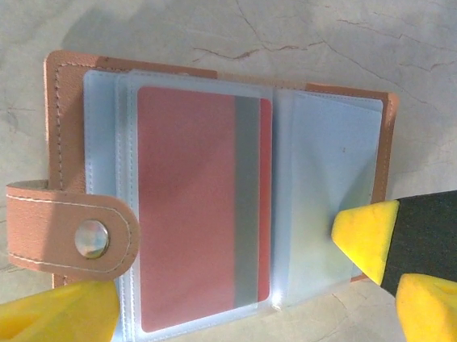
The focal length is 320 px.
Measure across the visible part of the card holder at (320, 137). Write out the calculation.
Physical size ≈ 10.0 cm
Opposite edges: (190, 331), (222, 73)
Size in pixels = √((222 − 190)² + (331 − 73)²) = 260 px
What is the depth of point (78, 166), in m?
0.096
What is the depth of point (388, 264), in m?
0.124
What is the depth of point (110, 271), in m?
0.078
